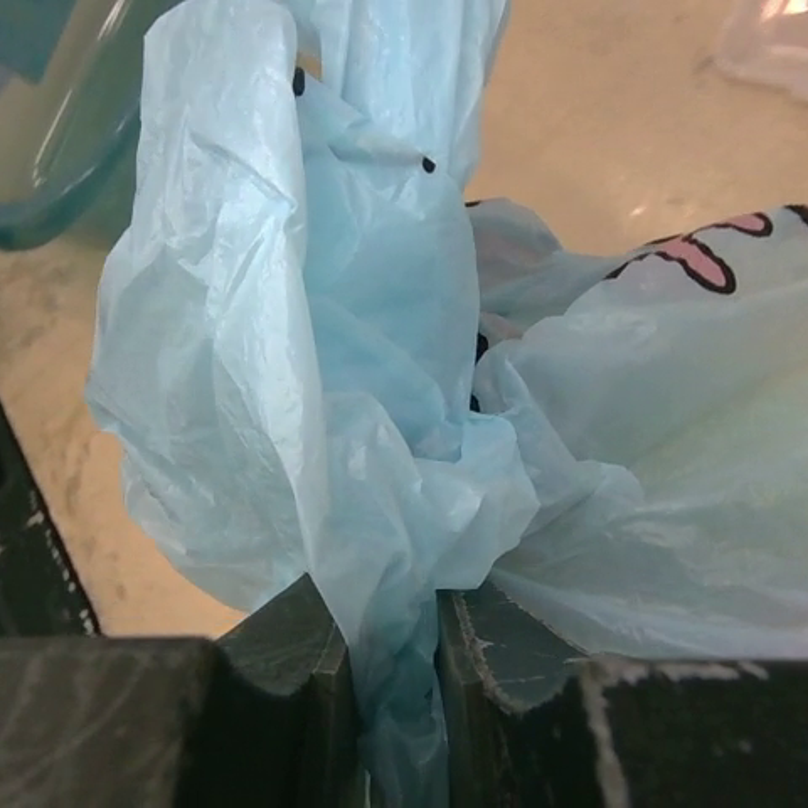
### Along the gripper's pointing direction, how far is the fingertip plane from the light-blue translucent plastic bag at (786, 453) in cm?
1.6cm

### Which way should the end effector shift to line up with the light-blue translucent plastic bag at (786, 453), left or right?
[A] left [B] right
[B]

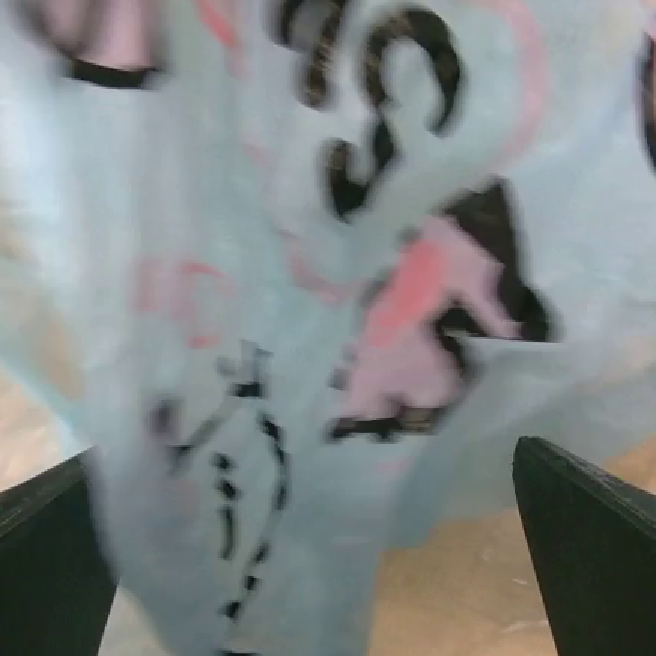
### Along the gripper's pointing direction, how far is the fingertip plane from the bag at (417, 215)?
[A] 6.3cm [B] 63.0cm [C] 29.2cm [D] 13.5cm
[A]

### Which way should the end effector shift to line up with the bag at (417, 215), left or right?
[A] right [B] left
[A]

